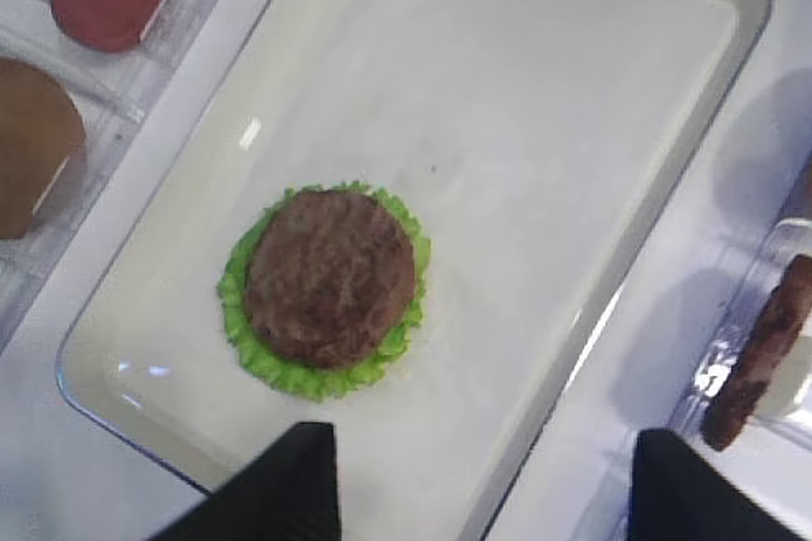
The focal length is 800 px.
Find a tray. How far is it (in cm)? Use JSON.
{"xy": [484, 99], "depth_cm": 44.5}
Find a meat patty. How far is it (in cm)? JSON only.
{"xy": [330, 284], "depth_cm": 40.1}
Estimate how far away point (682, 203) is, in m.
0.417
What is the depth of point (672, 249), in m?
0.414
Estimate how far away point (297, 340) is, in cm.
39.6
